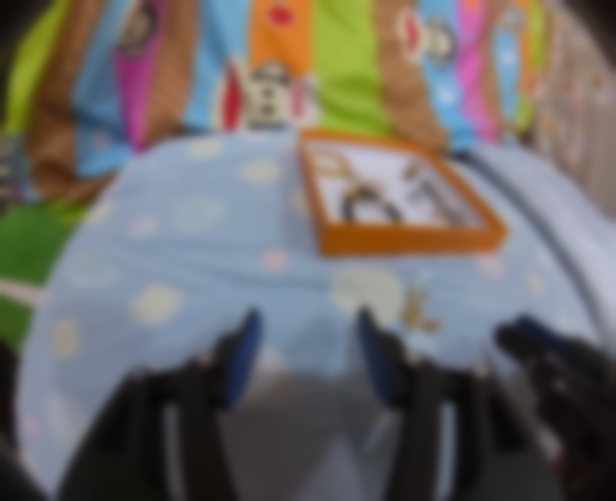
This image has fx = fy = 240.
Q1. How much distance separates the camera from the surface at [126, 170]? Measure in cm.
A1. 24.8 cm.

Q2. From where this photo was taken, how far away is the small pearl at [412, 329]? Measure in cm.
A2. 14.1 cm.

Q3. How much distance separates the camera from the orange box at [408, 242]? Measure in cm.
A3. 17.5 cm.

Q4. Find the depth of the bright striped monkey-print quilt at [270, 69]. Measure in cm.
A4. 35.4 cm.

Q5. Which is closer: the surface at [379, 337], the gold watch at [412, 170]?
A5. The surface at [379, 337].

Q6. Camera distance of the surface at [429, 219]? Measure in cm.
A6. 23.1 cm.

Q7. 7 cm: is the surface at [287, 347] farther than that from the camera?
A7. Yep.

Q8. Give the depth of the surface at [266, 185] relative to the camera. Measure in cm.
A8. 23.9 cm.

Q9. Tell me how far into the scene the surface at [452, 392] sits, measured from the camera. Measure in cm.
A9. 6.1 cm.

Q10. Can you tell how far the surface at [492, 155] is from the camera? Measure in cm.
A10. 39.0 cm.

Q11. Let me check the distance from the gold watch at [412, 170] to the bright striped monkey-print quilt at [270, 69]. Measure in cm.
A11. 32.6 cm.

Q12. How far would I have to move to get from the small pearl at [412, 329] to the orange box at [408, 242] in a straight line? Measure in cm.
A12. 6.9 cm.

